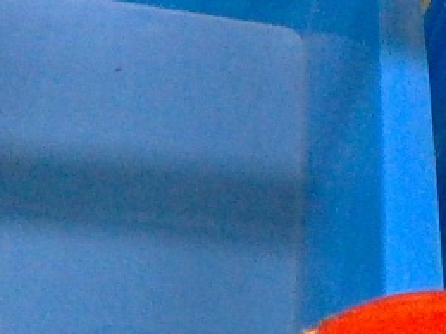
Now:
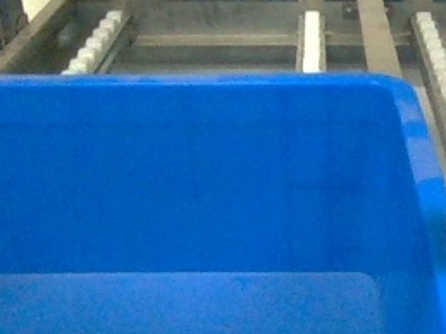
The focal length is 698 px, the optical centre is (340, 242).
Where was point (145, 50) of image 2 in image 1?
out of view
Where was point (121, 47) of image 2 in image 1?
out of view
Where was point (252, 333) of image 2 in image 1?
[146, 83]
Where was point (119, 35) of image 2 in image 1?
out of view
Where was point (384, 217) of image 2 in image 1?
out of view
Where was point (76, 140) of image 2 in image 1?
out of view
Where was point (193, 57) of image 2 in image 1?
out of view
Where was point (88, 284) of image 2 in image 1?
out of view
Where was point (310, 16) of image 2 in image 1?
out of view
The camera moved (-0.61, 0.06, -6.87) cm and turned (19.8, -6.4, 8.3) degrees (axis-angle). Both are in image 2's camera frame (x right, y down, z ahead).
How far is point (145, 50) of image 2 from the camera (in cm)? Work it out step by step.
Same point in image 1: out of view, so can't triangulate
Depth by eye ≈ 99.3 cm
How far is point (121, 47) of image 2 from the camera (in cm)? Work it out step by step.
Same point in image 1: out of view, so can't triangulate
Depth by eye ≈ 95.7 cm
